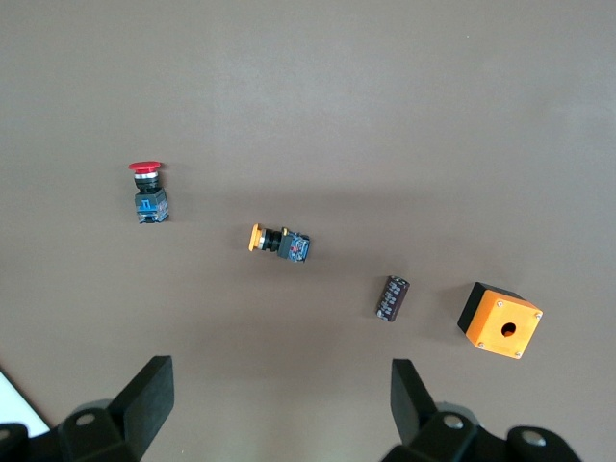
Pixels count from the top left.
Input: Tell me the sideways offset of the orange box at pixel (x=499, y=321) relative to the end effector.
(A) left: 273 millimetres
(B) right: 273 millimetres
Output: B
Input: What's the remaining forward stroke to the orange box?
(A) 713 millimetres
(B) 72 millimetres
(C) 155 millimetres
(D) 333 millimetres
Output: D
